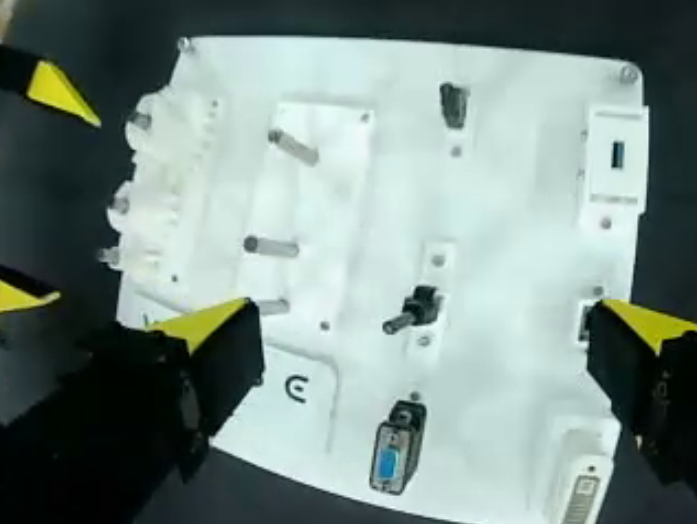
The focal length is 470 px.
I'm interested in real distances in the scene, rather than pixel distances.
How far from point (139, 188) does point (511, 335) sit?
214mm

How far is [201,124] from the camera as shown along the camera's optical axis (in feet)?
0.887

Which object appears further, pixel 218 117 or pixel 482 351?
pixel 218 117

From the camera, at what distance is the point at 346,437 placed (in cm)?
23.5

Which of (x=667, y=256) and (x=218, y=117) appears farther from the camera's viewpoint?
(x=218, y=117)

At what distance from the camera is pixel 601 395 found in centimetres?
19.1

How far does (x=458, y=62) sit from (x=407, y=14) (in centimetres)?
5.0

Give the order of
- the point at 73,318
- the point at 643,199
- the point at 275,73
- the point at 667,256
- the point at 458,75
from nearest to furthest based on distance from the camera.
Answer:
the point at 643,199
the point at 667,256
the point at 458,75
the point at 275,73
the point at 73,318

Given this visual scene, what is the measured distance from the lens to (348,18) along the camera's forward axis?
0.836ft

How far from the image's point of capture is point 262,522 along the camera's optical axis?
257 millimetres

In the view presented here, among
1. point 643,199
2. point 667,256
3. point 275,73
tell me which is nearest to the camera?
point 643,199

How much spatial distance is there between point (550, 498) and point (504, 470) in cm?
3.6

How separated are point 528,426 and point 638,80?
18.1cm

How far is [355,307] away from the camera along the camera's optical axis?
0.771 feet

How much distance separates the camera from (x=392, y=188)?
23.1cm

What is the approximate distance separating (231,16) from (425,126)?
0.556ft

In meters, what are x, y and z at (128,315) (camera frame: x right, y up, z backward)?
(-0.149, -0.044, -0.291)

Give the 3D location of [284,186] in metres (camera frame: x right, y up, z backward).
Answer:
(-0.035, 0.040, -0.249)

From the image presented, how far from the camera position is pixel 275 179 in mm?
252

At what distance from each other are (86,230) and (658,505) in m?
0.409

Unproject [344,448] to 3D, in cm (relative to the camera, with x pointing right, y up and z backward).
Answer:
(-0.6, -10.0, -23.5)

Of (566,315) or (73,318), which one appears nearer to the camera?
(566,315)

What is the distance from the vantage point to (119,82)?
1.055 ft
